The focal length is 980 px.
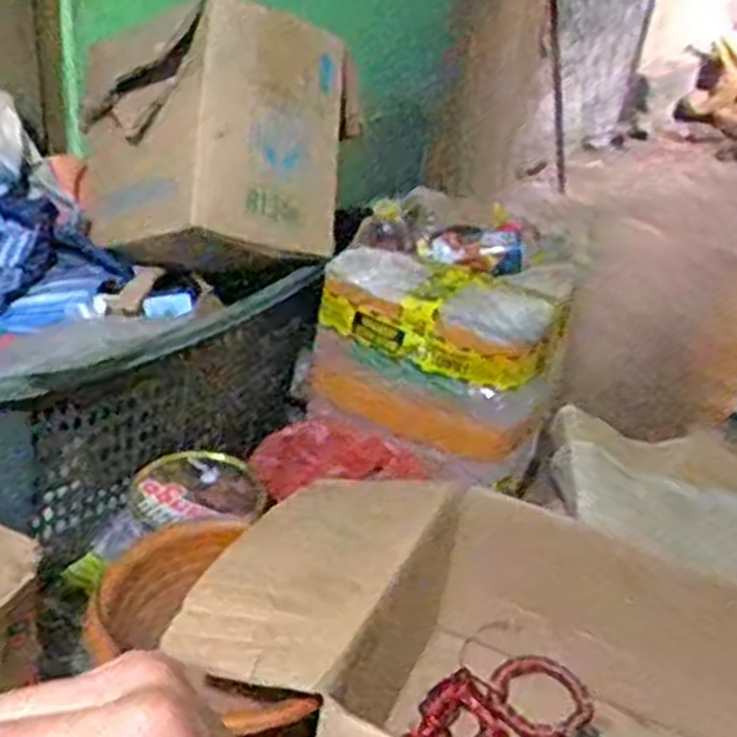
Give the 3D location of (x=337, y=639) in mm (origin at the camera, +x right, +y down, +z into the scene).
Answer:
(-26, 228, 820)

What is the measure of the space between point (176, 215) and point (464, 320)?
1.111ft

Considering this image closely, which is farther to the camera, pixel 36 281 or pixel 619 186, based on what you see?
pixel 619 186

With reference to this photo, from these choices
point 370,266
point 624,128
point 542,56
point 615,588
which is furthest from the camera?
point 624,128

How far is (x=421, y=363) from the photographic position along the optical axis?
3.649 feet

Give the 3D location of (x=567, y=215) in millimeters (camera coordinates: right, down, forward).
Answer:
(470, -361, 2352)

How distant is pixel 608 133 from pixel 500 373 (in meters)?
1.906

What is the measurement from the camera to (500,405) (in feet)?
3.645

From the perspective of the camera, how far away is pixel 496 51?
7.027 feet

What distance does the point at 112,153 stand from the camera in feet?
3.718

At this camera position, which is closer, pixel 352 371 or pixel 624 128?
pixel 352 371

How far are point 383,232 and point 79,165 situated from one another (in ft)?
1.297

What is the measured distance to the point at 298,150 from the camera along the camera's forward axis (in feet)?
3.637

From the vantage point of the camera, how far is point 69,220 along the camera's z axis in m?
1.154

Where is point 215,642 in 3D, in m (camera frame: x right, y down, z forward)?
(-0.130, 0.232, 0.820)

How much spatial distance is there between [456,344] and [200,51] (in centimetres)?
41.4

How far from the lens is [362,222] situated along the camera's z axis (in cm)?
129.9

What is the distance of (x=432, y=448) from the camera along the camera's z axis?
3.803 ft

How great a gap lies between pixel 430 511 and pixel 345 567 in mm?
113

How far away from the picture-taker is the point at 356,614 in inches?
33.55

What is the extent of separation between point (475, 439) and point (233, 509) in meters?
0.304

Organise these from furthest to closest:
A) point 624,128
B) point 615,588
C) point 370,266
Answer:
point 624,128
point 370,266
point 615,588

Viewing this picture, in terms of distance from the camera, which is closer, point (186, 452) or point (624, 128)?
point (186, 452)
